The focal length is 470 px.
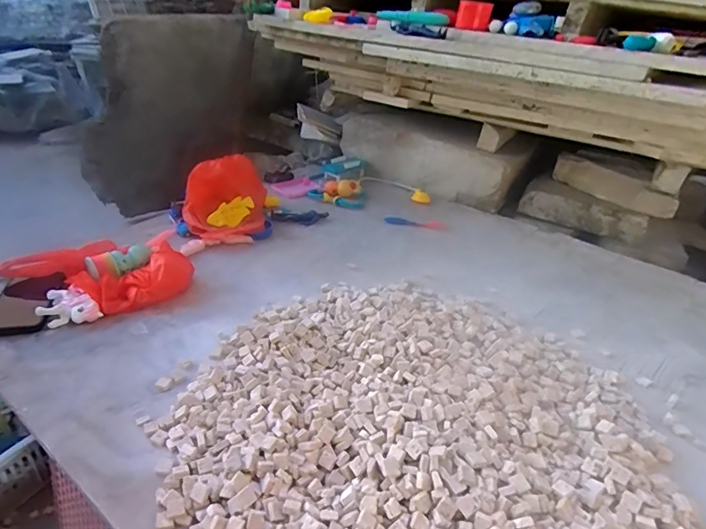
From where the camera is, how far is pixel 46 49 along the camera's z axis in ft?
6.245

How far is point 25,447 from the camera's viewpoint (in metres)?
0.871

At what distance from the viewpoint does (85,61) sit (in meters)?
1.955

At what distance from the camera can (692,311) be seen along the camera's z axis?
0.856 meters

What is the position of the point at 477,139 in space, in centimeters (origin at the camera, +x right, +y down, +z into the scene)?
(30.6, -31.1, 119.4)

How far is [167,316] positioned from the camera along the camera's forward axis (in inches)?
27.92

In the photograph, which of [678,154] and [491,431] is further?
[678,154]

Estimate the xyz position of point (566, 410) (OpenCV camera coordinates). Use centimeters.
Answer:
(25.2, 17.3, 57.7)

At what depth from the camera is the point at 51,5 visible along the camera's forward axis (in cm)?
167.5

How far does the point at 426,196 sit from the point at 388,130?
0.211 m

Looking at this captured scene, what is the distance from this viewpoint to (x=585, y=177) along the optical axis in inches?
47.77

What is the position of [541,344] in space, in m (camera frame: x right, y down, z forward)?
(0.270, 0.115, 0.698)

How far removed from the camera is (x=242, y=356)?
0.630m

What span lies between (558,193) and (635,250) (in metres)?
0.211

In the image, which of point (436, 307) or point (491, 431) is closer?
point (491, 431)

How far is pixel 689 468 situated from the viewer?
0.543 m

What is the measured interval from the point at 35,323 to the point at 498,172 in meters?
0.989

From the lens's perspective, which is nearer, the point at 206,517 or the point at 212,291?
the point at 206,517

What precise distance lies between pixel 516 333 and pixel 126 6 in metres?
1.831

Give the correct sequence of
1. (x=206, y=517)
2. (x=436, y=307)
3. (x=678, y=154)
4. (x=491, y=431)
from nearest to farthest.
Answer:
(x=206, y=517) < (x=491, y=431) < (x=436, y=307) < (x=678, y=154)

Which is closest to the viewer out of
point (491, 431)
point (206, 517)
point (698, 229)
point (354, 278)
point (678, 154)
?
point (206, 517)

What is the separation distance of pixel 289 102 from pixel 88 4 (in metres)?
0.981

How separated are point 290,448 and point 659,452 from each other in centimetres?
41.4
